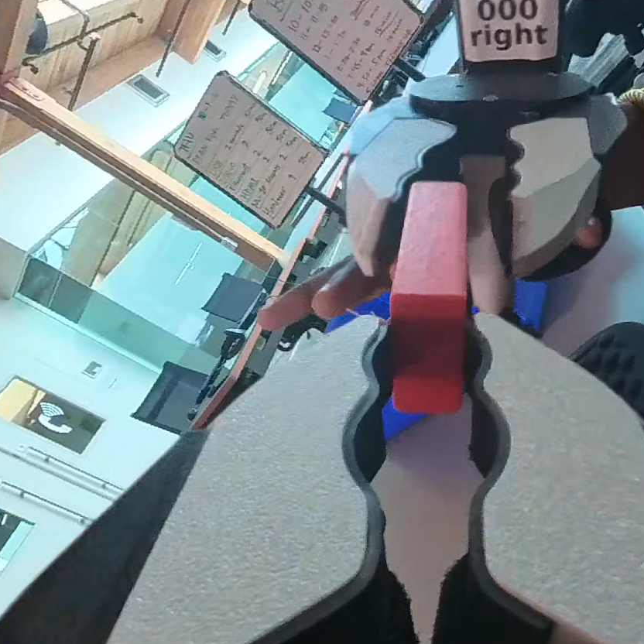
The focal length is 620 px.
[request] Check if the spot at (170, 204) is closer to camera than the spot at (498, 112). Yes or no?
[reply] No.
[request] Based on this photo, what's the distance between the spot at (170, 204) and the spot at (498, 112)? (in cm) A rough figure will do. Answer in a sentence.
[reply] It's about 516 cm.
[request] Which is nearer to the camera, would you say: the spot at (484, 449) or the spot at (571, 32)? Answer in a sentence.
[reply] I'd say the spot at (484, 449).
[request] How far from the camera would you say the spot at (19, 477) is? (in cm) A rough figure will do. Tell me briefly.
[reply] 516 cm, roughly.
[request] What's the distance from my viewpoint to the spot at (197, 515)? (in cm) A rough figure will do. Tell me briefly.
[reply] Maybe 8 cm.
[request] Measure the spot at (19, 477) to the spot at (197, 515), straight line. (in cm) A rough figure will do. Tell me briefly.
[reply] ~566 cm
